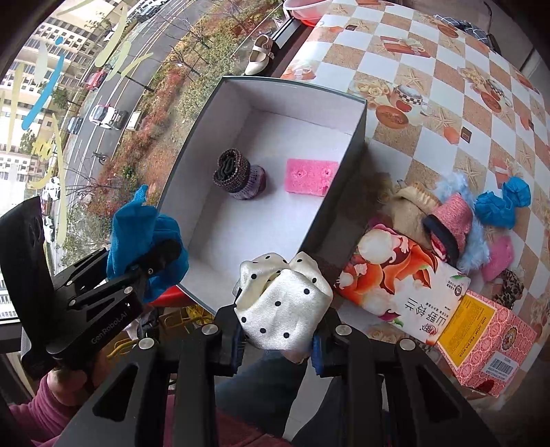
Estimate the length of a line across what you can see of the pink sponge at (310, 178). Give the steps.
Physical size ≈ 4.8 cm
Edge pixels: (309, 195), (313, 159)
Apparent size = √((313 - 309)² + (195 - 159)²) = 36 px
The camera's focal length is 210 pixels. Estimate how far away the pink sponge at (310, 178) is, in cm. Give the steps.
Distance = focal length · physical size / apparent size = 210 · 4.8 / 36 = 28.0 cm
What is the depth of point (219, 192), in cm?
34.0
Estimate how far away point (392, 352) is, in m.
0.06
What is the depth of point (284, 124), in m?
0.30
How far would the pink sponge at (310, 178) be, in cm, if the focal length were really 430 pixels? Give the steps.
Distance = focal length · physical size / apparent size = 430 · 4.8 / 36 = 57.3 cm
